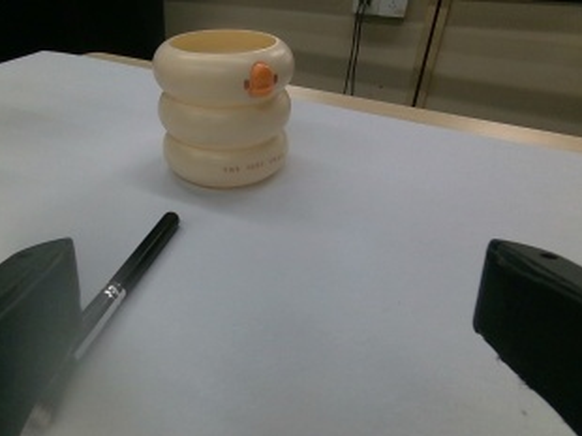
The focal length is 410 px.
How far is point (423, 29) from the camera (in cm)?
135.1
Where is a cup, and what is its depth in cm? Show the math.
Location: (224, 106)
Endpoints: (158, 108), (290, 108)
Size in pixels = 290 - 158 = 132 px
True size ≈ 9.7 cm
Depth = focal length × true size / size in pixels = 410 × 9.7 / 132 = 30.1 cm
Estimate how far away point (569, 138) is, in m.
0.435
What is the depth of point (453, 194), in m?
0.309
